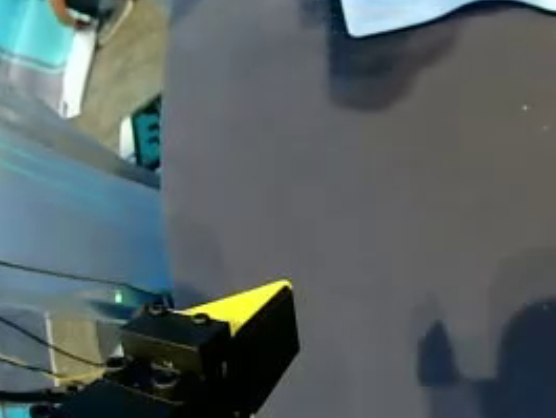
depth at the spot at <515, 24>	25.1 cm
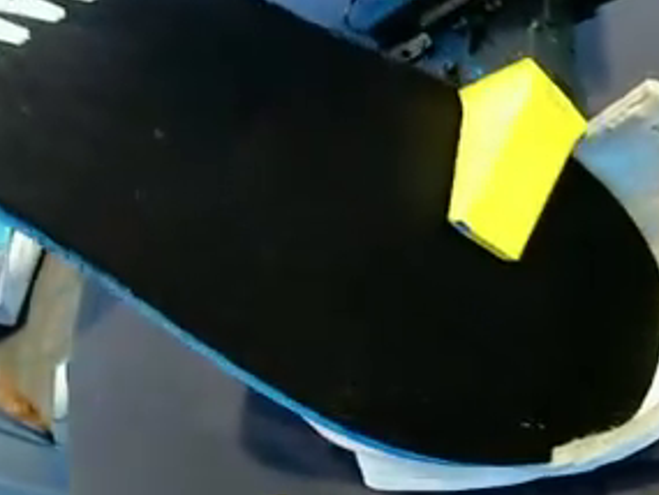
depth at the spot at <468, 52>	12.9 cm
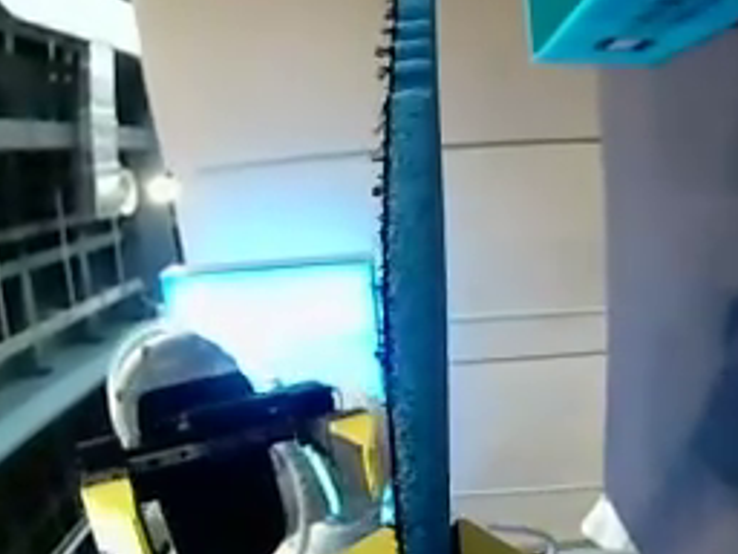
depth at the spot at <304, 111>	181.9 cm
